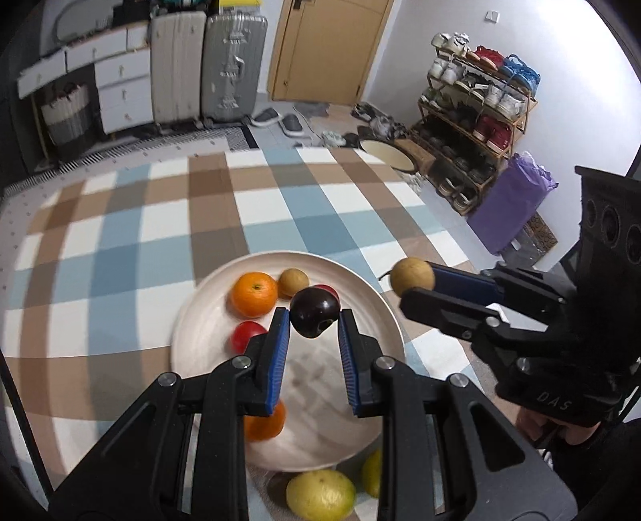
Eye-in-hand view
**How wide is the glossy dark purple plum, so I know how far to open the claw? Tell me briefly.**
The glossy dark purple plum: about 28mm.

**Find the distance between the round cream ceramic plate and the camera. Tell me briefly.**
About 229mm.

**Between the glossy dark purple plum and the small tan fruit, which is nearer the lens? Tell me briefly.**
The glossy dark purple plum is closer.

**The round cream ceramic plate near (x=381, y=320) from the glossy dark purple plum near (x=315, y=311), distance? Tell me briefly.**
Roughly 135mm in a straight line.

